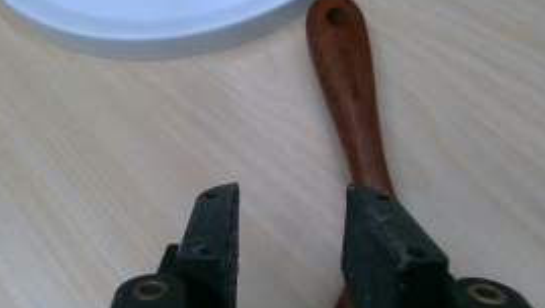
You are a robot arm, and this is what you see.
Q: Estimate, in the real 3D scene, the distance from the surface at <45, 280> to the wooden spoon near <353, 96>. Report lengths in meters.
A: 0.129 meters.
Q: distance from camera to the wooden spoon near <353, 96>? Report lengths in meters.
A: 0.164 meters.
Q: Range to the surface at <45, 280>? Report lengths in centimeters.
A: 14.9 centimeters.
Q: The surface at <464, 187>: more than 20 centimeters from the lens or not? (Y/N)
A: N.
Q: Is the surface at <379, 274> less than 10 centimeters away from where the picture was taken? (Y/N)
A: Y.
